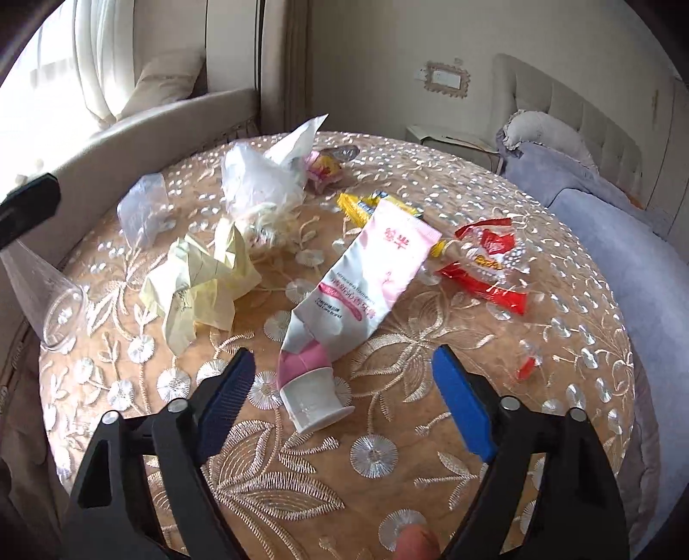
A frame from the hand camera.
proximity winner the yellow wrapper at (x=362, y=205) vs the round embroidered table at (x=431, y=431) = round embroidered table
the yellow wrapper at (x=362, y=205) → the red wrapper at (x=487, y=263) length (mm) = 116
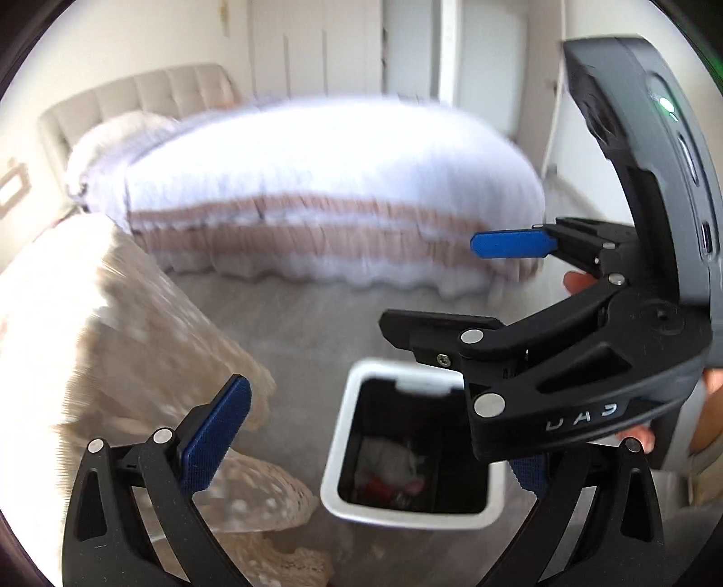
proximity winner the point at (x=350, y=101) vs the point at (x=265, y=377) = point at (x=265, y=377)
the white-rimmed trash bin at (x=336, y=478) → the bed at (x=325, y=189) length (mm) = 617
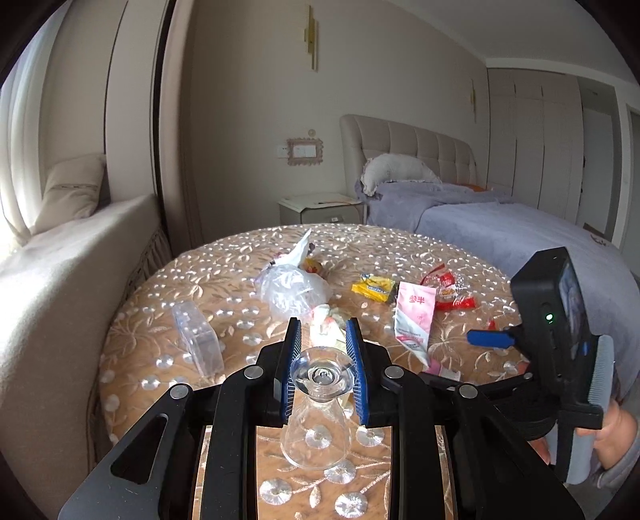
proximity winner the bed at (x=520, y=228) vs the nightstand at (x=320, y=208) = bed
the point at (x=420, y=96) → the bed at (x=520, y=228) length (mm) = 1665
